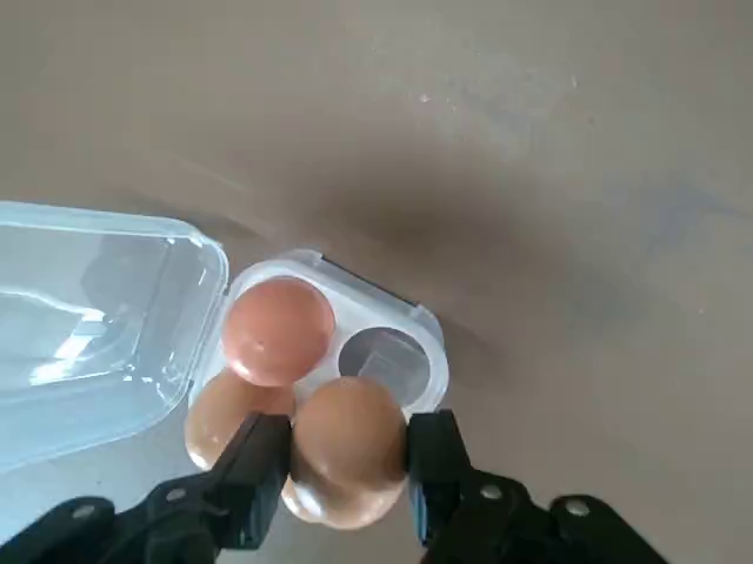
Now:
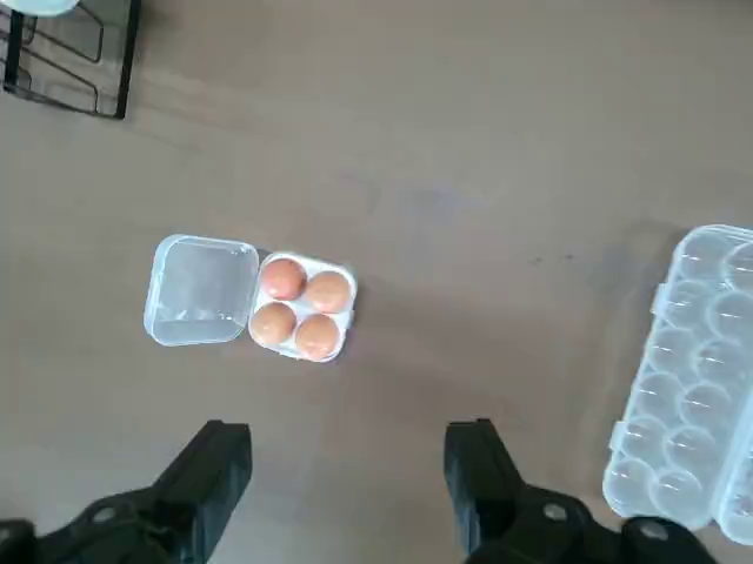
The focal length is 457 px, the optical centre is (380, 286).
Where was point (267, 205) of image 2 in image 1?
[273, 130]
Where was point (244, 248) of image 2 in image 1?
[195, 239]
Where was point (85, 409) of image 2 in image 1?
out of view
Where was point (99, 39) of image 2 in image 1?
out of view
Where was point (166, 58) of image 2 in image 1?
out of view
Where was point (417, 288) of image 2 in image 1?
[563, 384]
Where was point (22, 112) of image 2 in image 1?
out of view
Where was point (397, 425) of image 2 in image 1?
out of view
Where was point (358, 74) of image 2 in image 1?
out of view
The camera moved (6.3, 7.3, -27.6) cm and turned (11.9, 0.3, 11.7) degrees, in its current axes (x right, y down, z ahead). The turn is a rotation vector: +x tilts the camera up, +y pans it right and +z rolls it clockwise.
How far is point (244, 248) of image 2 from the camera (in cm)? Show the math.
Same point in image 1: (195, 239)
Lens distortion: small
With the camera's turn undone = (195, 239) rotated by (-11.9, -0.3, -11.7) degrees = (195, 373)
Parallax in y = 373 - 248 = 125 px
Pixels from centre = 373 - 286 = 87 px
Depth = (focal length · move down - pixels from centre · move ahead) / parallax = (457 · 7.3 - 87 · (-27.6)) / 125 = (3336.1 - (-2401.2)) / 125 = 5737.3 / 125 = 45.9 cm
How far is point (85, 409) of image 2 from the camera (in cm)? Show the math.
Same point in image 1: out of view, so can't triangulate
Estimated depth ≈ 53.7 cm
